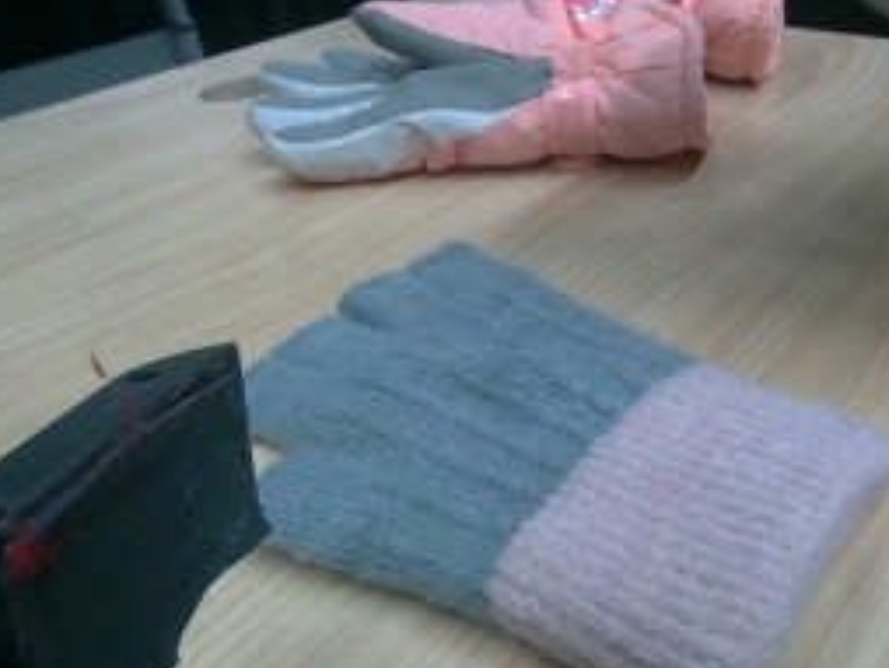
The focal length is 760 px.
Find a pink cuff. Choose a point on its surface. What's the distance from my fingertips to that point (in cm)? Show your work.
Where the fingertips would meet: pixel (621, 393), depth ≈ 11.2 cm
Pink cuff: pixel (701, 536), depth ≈ 13.9 cm
Forward = object depth - fingertip depth = 13.9 - 11.2 = 2.7 cm
Right of the fingertips ≈ 1.7 cm
Down from the fingertips ≈ 2.8 cm
Distance = sqrt(forward^2 + right^2 + down^2) = sqrt(2.7^2 + 1.7^2 + 2.8^2) = 4.2 cm
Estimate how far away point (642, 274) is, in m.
0.25
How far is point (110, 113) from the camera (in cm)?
43.2
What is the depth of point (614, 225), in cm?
27.7
